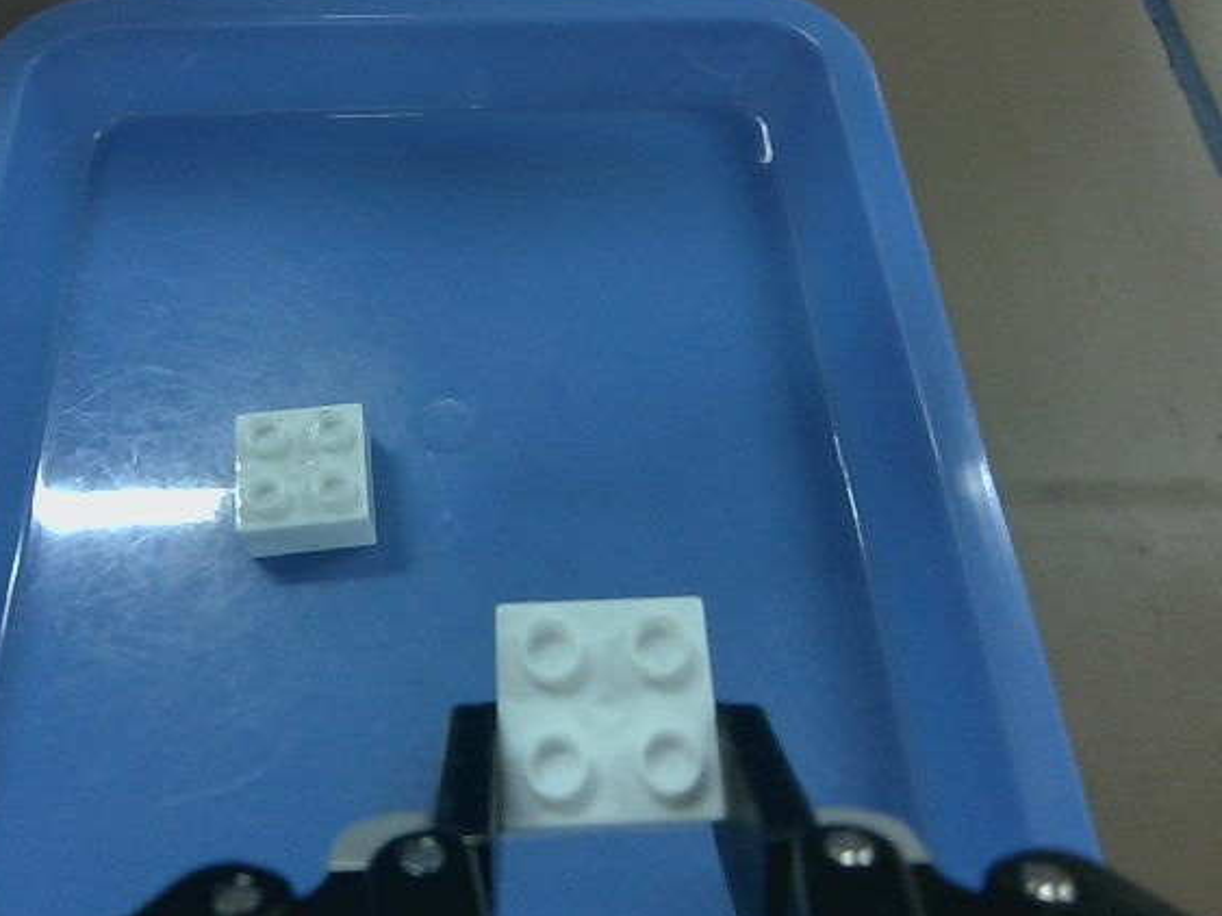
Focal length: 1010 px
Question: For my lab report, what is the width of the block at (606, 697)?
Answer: 32 mm

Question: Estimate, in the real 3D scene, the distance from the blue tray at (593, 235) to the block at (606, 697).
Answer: 184 mm

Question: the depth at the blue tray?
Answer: 309 mm

